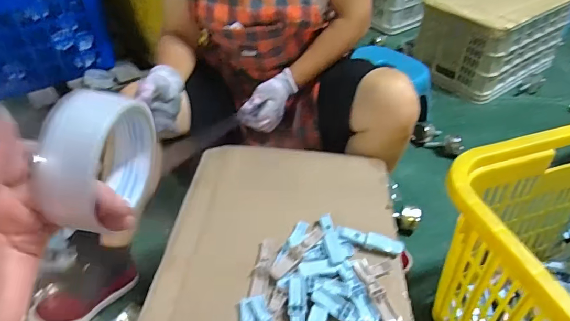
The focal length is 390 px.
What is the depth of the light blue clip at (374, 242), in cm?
58.8
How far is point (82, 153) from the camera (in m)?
0.238
